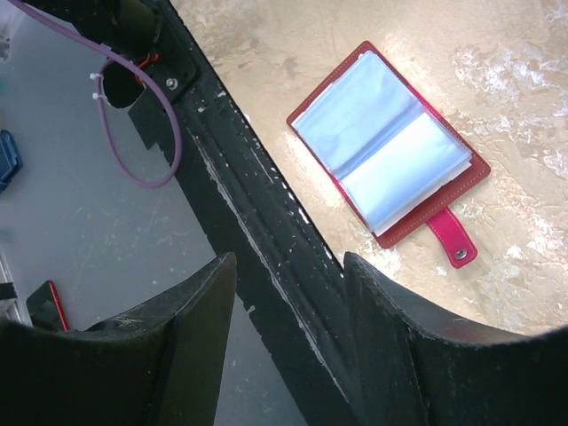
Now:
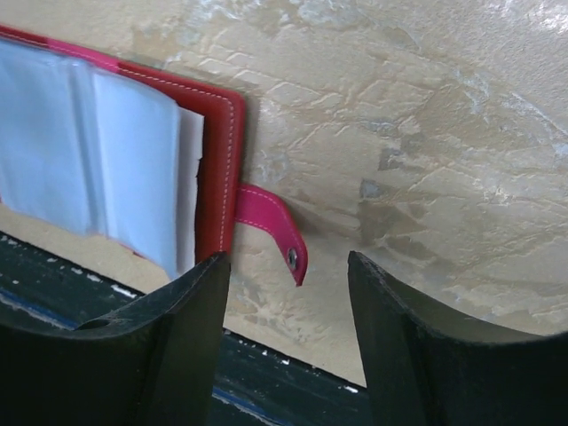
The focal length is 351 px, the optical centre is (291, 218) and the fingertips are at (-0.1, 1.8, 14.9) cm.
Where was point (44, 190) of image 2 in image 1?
[333, 136]
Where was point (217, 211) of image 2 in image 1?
[426, 210]
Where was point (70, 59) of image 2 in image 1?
[417, 99]
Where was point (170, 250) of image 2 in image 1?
[385, 216]
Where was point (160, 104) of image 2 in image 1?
[456, 147]
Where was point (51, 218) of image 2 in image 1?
[317, 150]
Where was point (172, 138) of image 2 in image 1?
[452, 163]
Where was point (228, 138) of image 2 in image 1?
[468, 181]
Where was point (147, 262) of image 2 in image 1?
[346, 210]
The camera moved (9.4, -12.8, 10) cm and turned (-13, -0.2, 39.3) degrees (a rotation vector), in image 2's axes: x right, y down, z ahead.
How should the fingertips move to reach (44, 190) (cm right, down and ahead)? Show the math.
In image 1: (333, 136)
Lens distortion: small
Corrected for the turn = (333, 136) rotated by (13, 0.2, -39.3) degrees = (243, 42)
Shift in x = 243 - 44 = 199 px
Pixels from centre = 243 - 291 = -48 px
Depth = (focal length * move right - pixels from centre * move ahead) / shift = (351 * 9.4 - (-48) * 10) / 199 = (3299.4 - (-480)) / 199 = 3779.4 / 199 = 19.0 cm
Right of the camera ~ -13.6 cm
Down from the camera ~ -1.5 cm
Offset = (right, down, depth) - fingertips = (-13.6, -1.5, 19.0) - (-0.1, 1.8, 14.9) = (-13.5, -3.3, 4.1) cm
Would the fingertips close on that exact spot? no
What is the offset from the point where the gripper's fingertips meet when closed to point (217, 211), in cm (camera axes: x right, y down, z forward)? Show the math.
In image 1: (426, 210)
Lens distortion: small
Corrected for the turn = (426, 210) rotated by (13, 0.2, -39.3) degrees = (370, 44)
Shift in y = 44 - 211 = -167 px
Pixels from centre = 44 - 218 = -174 px
Depth = (focal length * move down - pixels from centre * move ahead) / shift = (351 * (-12.8) - (-174) * 10) / (-167) = (-4492.8 - (-1740)) / (-167) = -2752.8 / (-167) = 16.5 cm
Right of the camera = (x - centre x) * depth / focal length = (217 - 291) * 16.5 / 351 = -3.5 cm
Down from the camera = (y - centre y) * depth / focal length = (211 - 218) * 16.5 / 351 = -0.3 cm
Offset = (right, down, depth) - fingertips = (-3.5, -0.3, 16.5) - (-0.1, 1.8, 14.9) = (-3.4, -2.1, 1.6) cm
Would the fingertips close on that exact spot? no
